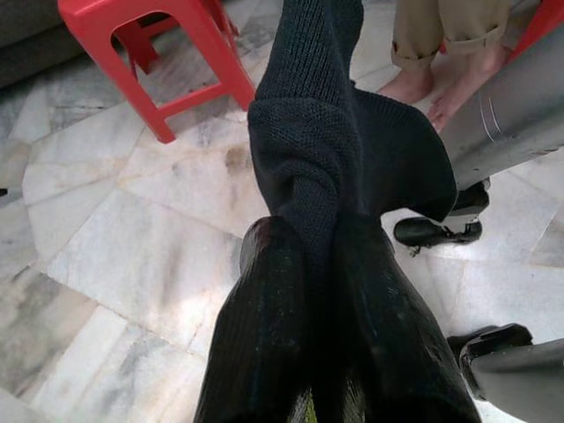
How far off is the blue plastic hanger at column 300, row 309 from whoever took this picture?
No blue plastic hanger in view
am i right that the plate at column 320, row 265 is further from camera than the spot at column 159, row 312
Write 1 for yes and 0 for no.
No plate in view
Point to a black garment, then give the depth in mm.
column 309, row 168, 89 mm
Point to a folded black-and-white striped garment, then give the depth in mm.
Not in this picture
